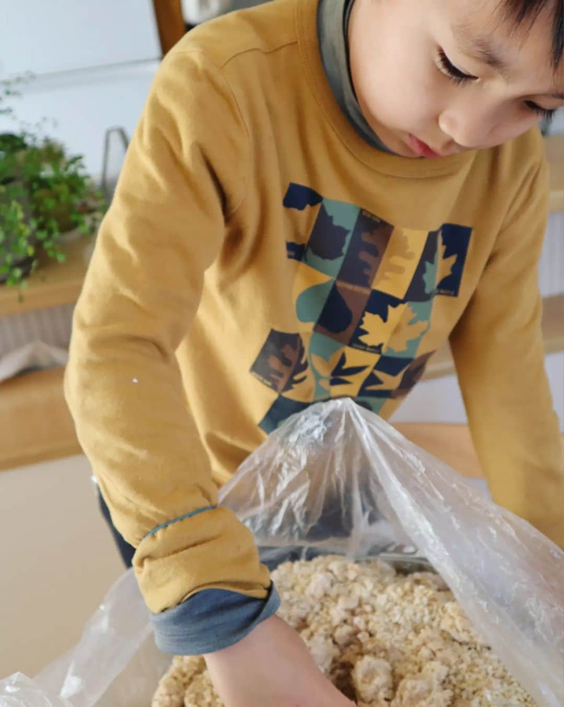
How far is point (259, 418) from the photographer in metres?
0.55

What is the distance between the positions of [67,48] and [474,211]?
1.97ft

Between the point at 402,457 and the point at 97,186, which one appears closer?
the point at 402,457

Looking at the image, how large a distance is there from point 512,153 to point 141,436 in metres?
0.35

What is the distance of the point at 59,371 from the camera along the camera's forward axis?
91 centimetres

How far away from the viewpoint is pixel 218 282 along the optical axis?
476mm

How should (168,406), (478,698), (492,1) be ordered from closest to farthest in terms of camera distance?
(492,1)
(168,406)
(478,698)

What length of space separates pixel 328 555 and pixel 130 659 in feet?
0.56

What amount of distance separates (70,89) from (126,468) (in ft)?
2.34

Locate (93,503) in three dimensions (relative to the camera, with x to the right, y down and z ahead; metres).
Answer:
(-0.26, 0.21, 0.92)

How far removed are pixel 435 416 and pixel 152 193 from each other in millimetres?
790

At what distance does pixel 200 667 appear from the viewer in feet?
1.50

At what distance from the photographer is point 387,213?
1.55 ft

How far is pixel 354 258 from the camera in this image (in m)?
0.49

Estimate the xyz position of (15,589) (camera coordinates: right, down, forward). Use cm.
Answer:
(-37, 33, 91)

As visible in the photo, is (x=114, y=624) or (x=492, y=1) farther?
(x=114, y=624)

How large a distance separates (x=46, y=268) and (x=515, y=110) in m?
0.65

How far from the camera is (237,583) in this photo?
0.32 meters

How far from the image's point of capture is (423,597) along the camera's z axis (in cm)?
49

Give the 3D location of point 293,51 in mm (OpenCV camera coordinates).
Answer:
(7, -192, 417)

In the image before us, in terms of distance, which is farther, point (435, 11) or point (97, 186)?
point (97, 186)

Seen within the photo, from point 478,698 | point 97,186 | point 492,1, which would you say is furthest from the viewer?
point 97,186

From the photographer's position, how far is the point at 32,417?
2.85 ft
